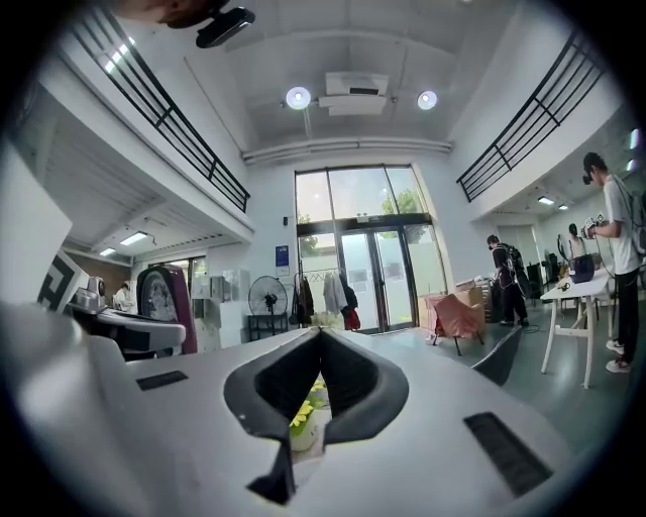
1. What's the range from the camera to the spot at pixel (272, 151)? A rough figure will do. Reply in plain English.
The distance from the camera to the spot at pixel (272, 151) is 3.5m.
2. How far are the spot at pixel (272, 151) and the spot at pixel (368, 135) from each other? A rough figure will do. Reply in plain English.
Straight-line distance, the spot at pixel (272, 151) to the spot at pixel (368, 135): 2.7m.
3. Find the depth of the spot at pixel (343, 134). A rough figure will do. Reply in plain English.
The z-distance from the camera to the spot at pixel (343, 134) is 3.6m.
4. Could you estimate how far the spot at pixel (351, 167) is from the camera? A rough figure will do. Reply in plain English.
The camera is separated from the spot at pixel (351, 167) by 4.0m.
